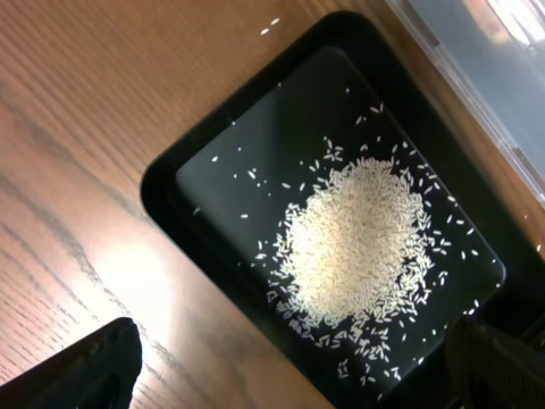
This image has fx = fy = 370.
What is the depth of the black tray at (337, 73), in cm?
28.1
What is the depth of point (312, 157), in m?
0.276
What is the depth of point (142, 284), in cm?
27.0
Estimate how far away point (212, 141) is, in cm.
26.4
